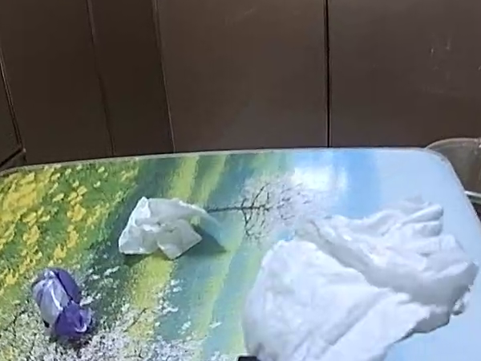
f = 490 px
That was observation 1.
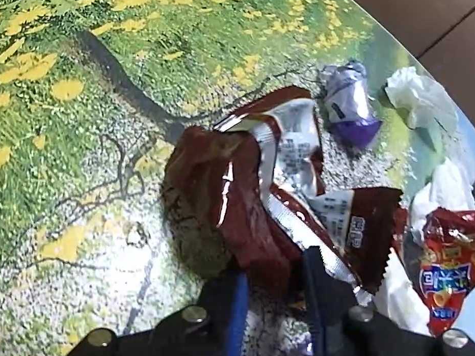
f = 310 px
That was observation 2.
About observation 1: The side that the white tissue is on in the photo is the left.
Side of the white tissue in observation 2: right.
